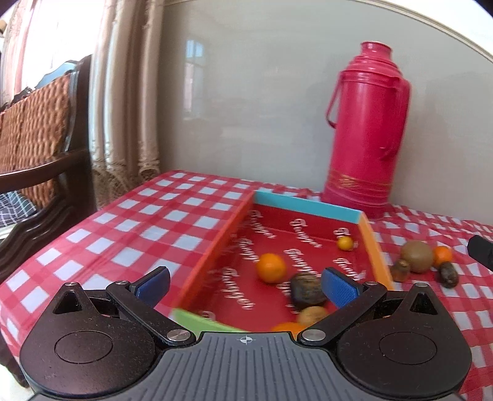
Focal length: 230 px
Going by the image alone, is the dark brown round fruit at (x=416, y=252) on the right or the left of the small orange at (x=271, y=266)?
right
Is the measured width of the small orange at (x=271, y=266) above 7.3 cm?
no
